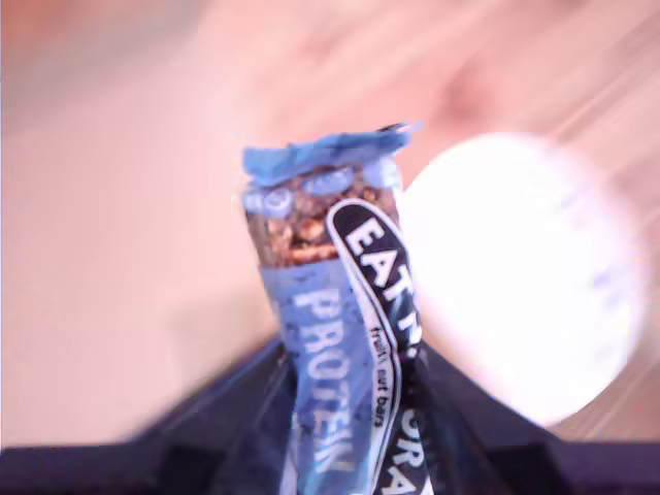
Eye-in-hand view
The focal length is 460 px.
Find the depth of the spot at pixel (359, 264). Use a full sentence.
Along the camera's viewing axis, the spot at pixel (359, 264) is 10.9 centimeters out.
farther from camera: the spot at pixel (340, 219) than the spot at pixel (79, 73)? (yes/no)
No.
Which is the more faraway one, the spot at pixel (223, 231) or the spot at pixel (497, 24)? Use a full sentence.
Checking the spot at pixel (223, 231) against the spot at pixel (497, 24), the farther from the camera turns out to be the spot at pixel (497, 24).
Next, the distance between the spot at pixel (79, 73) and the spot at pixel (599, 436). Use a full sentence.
The distance from the spot at pixel (79, 73) to the spot at pixel (599, 436) is 45.6 centimeters.
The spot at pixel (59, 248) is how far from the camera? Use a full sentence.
The camera depth at the spot at pixel (59, 248) is 31.2 centimeters.
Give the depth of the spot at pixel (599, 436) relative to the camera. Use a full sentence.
In camera coordinates, the spot at pixel (599, 436) has a depth of 33.2 centimeters.
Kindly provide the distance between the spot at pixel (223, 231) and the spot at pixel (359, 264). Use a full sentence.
The direct distance between the spot at pixel (223, 231) and the spot at pixel (359, 264) works out to 23.6 centimeters.
